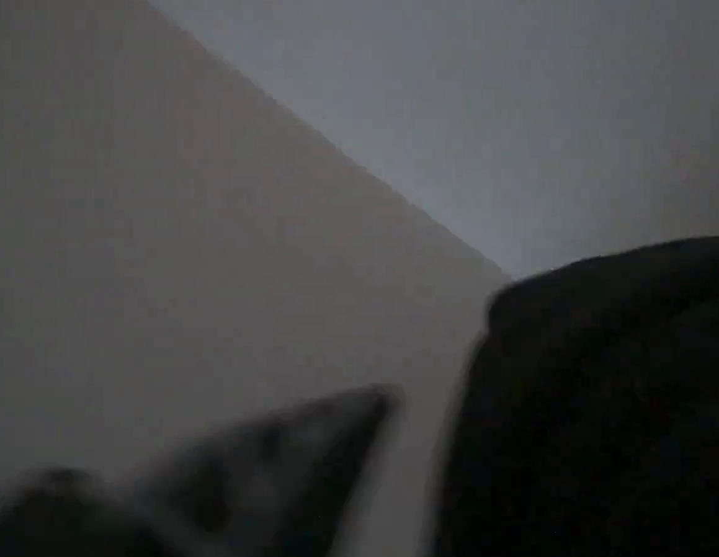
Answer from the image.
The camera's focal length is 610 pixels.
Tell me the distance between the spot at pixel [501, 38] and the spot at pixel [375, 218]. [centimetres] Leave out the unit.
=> 15.4
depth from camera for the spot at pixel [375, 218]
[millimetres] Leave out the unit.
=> 439
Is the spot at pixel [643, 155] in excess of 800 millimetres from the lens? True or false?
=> False.
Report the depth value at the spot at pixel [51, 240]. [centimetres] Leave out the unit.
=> 30.8
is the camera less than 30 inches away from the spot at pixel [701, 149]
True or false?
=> True.
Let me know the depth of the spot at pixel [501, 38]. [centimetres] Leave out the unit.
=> 37.9
